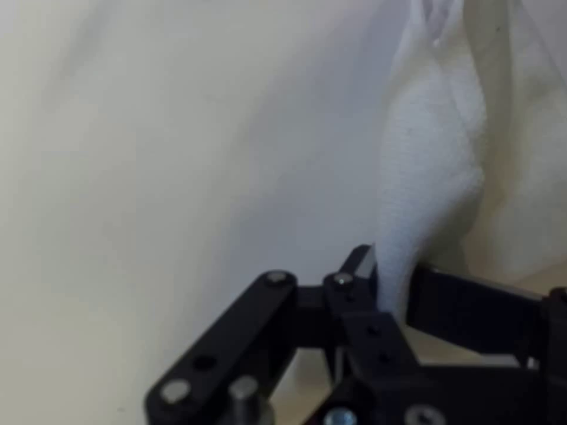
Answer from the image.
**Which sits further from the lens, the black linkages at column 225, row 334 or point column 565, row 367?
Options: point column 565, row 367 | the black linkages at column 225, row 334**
the black linkages at column 225, row 334

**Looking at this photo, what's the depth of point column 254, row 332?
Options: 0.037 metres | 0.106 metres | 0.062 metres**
0.106 metres

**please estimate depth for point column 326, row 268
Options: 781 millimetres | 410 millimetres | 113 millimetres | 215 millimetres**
215 millimetres

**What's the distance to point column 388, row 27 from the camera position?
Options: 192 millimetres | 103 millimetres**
192 millimetres

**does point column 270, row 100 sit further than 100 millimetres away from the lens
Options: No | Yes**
Yes

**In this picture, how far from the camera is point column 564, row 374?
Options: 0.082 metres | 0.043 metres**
0.082 metres

